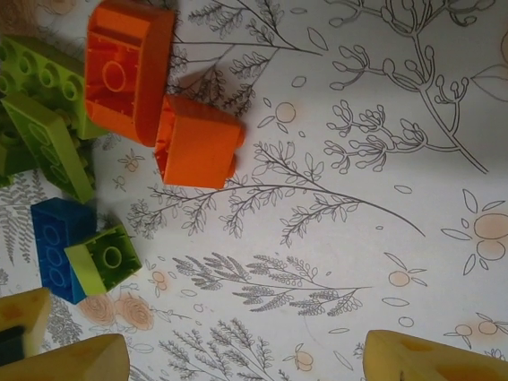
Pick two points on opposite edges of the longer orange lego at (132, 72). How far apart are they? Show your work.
Actual span ≈ 3.7 cm
Endpoints: (85, 66), (166, 77)
Apparent span = √((166 - 85)² + (77 - 66)²) = 82 px
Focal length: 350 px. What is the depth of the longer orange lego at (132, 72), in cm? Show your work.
Depth = focal length · actual span / apparent span = 350 · 3.7 / 82 = 15.8 cm
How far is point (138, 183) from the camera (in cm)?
20.2
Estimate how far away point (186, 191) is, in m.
0.189
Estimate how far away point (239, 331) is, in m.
0.209
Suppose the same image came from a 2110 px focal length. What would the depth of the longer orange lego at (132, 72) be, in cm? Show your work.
Depth = focal length · actual span / apparent span = 2110 · 3.7 / 82 = 95.2 cm
